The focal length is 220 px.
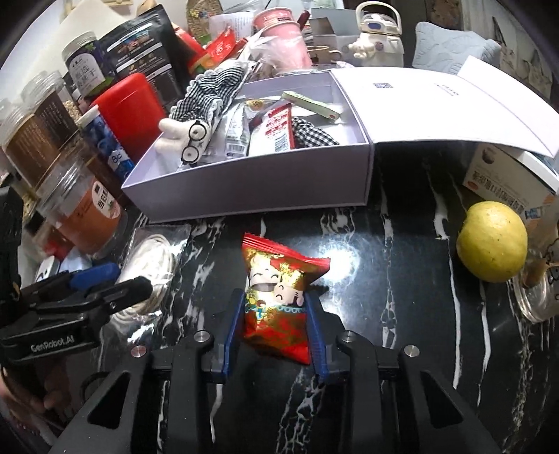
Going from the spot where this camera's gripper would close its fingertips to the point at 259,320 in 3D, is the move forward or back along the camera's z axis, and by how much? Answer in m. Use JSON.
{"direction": "back", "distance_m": 0.030}

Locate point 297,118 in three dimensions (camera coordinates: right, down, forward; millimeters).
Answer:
(24, -128, 205)

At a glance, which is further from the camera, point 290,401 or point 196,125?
point 196,125

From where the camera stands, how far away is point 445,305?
0.345 ft

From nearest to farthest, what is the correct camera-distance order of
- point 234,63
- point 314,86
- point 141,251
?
point 141,251 < point 234,63 < point 314,86

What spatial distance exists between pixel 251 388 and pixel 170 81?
16.53 inches

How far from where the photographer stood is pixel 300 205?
173 mm

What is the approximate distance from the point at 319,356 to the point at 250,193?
0.13m

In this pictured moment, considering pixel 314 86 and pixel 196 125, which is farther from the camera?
pixel 314 86

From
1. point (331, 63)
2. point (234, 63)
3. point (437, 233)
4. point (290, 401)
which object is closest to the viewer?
point (290, 401)

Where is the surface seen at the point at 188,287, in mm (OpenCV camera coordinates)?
(-69, 39, 158)

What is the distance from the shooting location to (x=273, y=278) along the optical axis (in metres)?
0.11

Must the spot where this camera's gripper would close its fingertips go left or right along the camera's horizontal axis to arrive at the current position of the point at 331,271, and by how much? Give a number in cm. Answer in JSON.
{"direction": "right", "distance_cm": 3.7}

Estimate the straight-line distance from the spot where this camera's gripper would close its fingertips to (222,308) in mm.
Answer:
43

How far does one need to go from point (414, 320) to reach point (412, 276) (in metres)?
0.03

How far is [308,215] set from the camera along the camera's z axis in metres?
0.17

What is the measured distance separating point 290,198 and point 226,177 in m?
0.05

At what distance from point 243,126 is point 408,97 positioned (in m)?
0.18

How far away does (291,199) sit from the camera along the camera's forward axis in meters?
0.17

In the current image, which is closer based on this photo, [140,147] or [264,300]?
[264,300]

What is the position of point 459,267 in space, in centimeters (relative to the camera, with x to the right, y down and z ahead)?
(13.7, 2.2, 11.5)

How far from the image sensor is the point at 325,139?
0.19m

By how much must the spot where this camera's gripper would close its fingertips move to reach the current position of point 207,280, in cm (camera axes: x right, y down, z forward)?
(-5.3, -0.4, 2.9)

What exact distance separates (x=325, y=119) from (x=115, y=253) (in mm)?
310

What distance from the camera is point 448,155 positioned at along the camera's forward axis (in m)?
0.18

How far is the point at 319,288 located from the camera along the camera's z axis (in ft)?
0.45

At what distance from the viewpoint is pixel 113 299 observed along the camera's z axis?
0.11m
